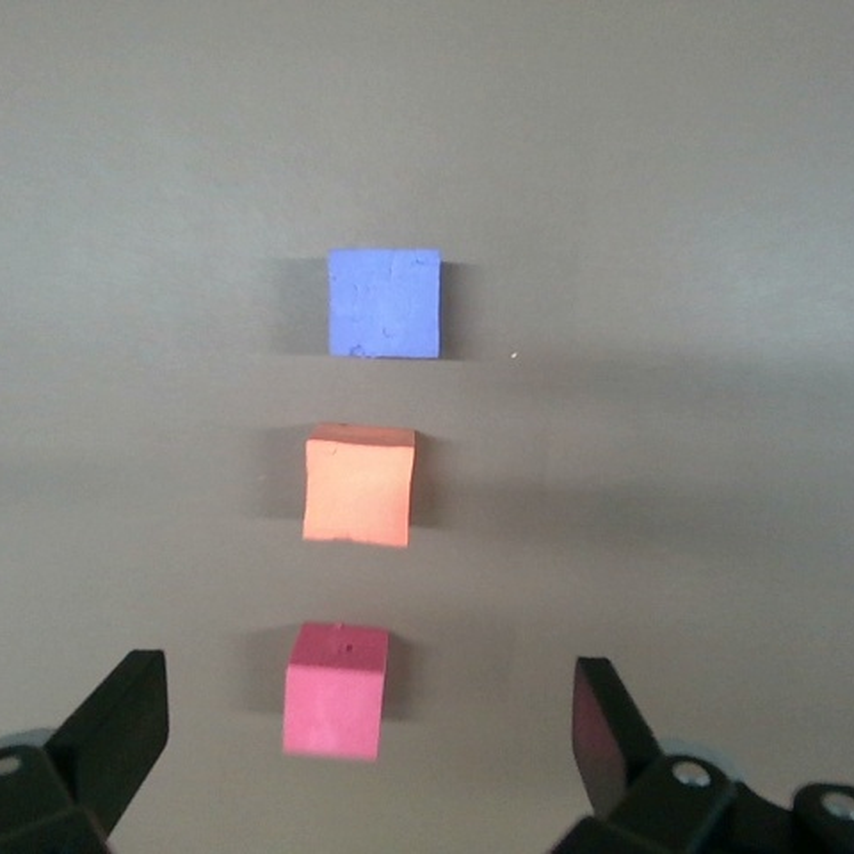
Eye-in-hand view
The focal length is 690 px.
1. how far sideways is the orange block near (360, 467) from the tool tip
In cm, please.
left by 2.1 cm
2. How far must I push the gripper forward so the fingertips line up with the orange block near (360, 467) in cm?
23.7 cm
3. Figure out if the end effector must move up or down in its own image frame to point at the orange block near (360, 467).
up
